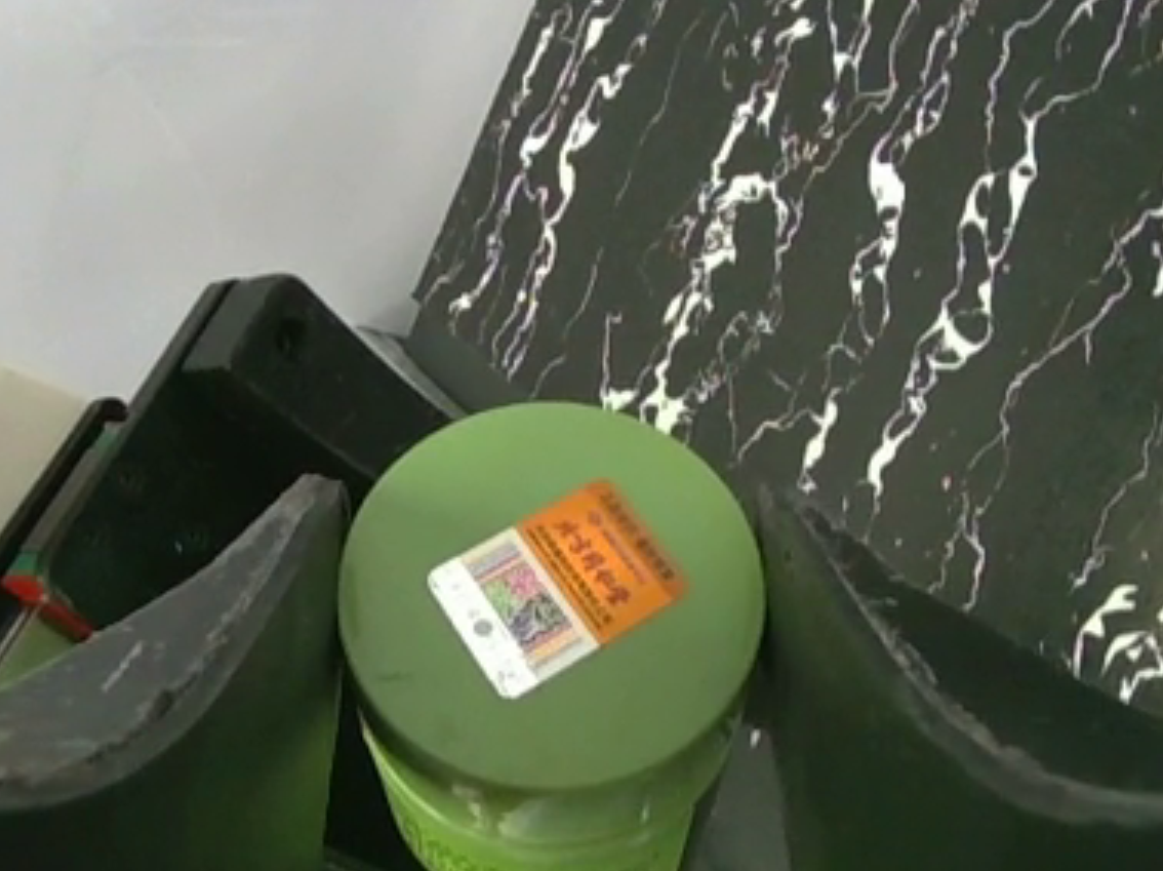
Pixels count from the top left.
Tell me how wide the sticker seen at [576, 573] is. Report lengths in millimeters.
17 mm
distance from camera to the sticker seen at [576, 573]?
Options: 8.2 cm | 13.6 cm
13.6 cm
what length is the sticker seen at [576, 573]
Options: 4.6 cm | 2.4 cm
2.4 cm
